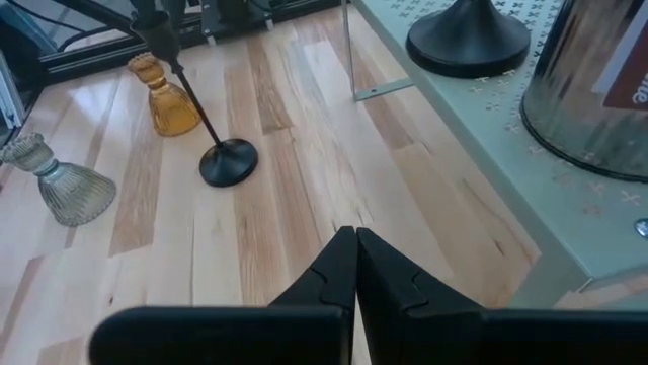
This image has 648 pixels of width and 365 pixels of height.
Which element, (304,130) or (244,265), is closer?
(244,265)

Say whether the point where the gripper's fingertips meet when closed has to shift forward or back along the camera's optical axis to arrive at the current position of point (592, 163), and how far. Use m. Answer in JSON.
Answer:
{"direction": "forward", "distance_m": 0.018}

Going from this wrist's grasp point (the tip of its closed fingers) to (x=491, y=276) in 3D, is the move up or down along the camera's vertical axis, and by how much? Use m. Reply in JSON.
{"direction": "down", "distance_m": 0.053}

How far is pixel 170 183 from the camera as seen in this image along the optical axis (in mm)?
375

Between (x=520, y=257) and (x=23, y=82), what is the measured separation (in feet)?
2.43

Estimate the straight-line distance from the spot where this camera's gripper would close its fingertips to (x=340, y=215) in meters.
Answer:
0.20

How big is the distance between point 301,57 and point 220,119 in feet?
0.53

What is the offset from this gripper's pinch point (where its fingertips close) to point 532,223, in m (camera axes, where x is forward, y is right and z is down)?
(0.016, 0.069, -0.004)

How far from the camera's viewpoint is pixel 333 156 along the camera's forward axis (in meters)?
0.36

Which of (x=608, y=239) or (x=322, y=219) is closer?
(x=608, y=239)

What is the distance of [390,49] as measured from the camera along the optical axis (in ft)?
0.72

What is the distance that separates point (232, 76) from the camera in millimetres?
498

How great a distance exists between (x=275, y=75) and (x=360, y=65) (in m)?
0.12

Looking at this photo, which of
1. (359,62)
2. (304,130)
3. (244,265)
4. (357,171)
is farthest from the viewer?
(359,62)

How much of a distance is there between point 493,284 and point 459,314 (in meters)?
0.25

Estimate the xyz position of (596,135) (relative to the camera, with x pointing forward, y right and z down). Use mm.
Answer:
(122, 102, -18)

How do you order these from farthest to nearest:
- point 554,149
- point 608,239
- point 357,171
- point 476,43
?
point 357,171
point 476,43
point 554,149
point 608,239

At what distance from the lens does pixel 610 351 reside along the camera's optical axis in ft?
0.12

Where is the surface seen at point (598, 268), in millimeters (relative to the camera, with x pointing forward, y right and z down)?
(106, 89, 27)

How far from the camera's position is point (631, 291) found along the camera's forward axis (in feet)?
0.78

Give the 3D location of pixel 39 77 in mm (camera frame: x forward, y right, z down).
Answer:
(551, -482, -181)

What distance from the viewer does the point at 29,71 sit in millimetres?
538

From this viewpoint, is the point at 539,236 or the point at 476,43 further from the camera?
the point at 476,43

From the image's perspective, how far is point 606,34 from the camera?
9.7cm

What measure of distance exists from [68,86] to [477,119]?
26.06 inches

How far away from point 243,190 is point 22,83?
47.4 centimetres

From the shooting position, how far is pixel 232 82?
48.8 cm
